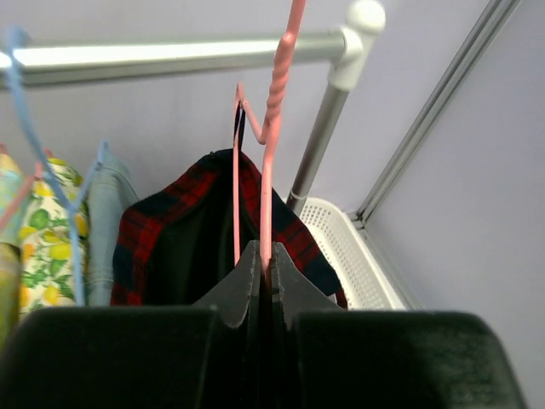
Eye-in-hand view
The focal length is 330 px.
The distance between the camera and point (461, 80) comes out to 64 cm.
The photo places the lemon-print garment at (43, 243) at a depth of 30 cm.
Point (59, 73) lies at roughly 15 cm from the camera.
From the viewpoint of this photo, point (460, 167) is 67 cm away.
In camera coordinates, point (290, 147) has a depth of 65 cm.
